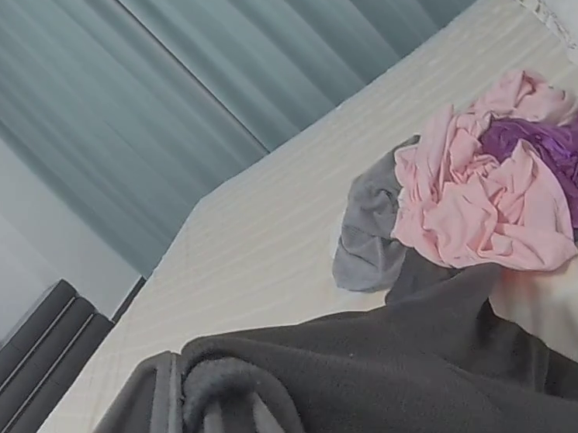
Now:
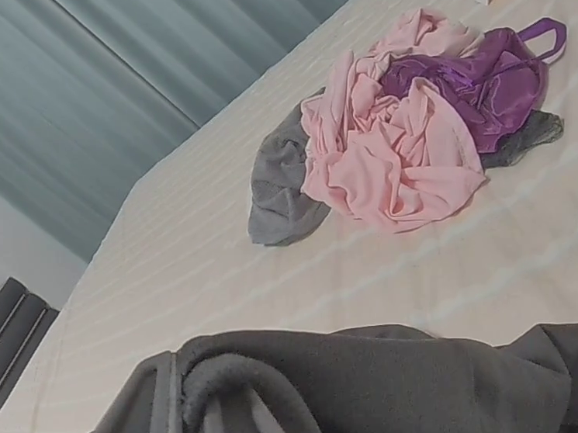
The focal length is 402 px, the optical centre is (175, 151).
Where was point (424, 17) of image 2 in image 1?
[525, 79]
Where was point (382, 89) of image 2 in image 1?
[482, 147]
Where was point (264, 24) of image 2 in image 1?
[342, 53]
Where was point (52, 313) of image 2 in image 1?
[102, 320]
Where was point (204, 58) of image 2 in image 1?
[277, 82]
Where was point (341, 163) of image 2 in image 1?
[436, 210]
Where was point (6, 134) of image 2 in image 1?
[71, 140]
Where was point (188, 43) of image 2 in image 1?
[262, 66]
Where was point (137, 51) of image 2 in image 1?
[210, 70]
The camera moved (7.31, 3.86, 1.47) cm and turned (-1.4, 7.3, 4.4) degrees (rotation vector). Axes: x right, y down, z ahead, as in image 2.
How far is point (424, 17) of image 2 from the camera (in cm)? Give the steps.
Match in image 1: (525, 79)
Lens distortion: too large to triangulate
Depth by eye ≈ 50.0 cm
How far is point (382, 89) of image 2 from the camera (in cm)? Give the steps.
Match in image 1: (482, 147)
Lens distortion: too large to triangulate
Depth by eye ≈ 50.7 cm
